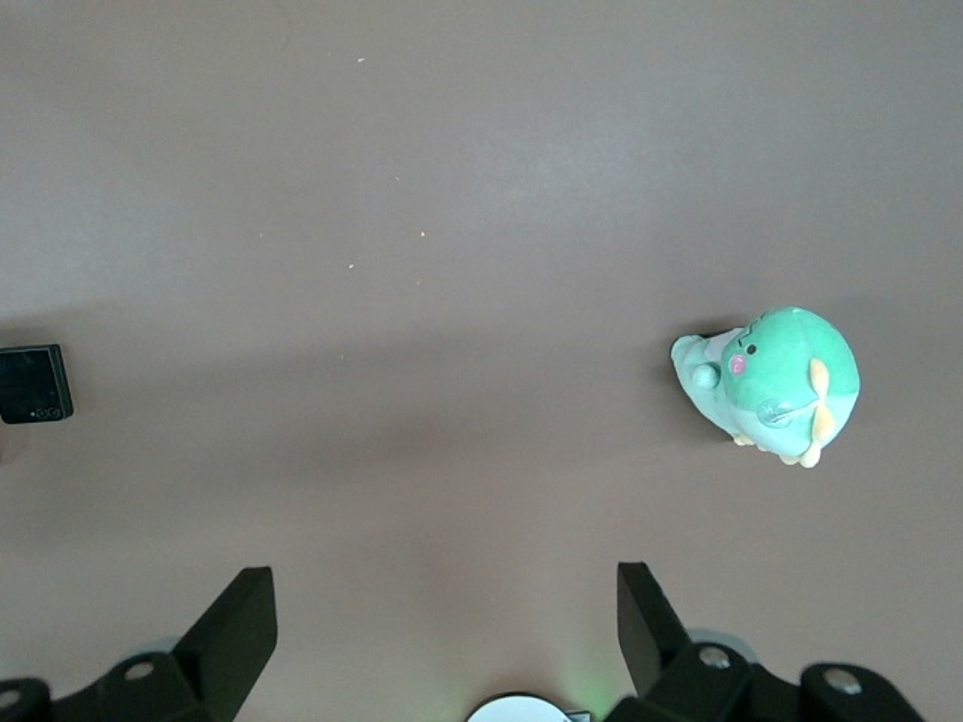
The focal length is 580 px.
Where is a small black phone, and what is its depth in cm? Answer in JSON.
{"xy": [35, 391], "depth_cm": 62.6}
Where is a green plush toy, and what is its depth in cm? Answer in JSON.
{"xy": [774, 382], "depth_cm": 45.9}
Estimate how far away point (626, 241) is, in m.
0.599
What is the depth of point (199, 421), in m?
0.649
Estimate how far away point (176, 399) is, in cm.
64.4
